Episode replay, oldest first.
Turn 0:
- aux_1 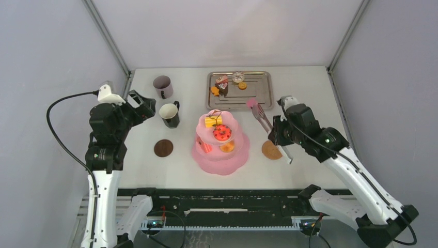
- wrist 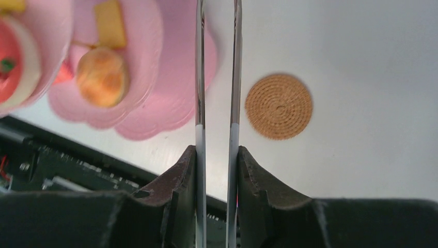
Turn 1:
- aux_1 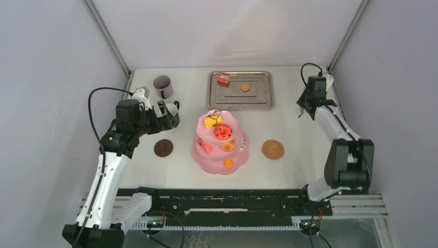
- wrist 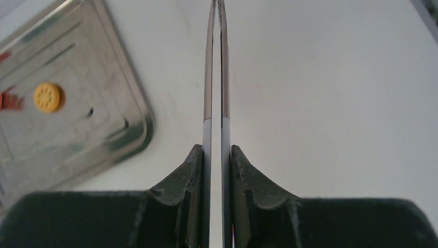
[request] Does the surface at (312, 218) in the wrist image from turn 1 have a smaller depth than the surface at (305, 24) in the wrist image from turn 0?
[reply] Yes
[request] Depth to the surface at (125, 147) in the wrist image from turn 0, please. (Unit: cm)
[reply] 40.2 centimetres
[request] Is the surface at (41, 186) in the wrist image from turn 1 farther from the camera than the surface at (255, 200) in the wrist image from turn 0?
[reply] Yes
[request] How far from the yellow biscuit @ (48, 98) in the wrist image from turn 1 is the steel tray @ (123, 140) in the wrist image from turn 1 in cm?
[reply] 14.0 centimetres
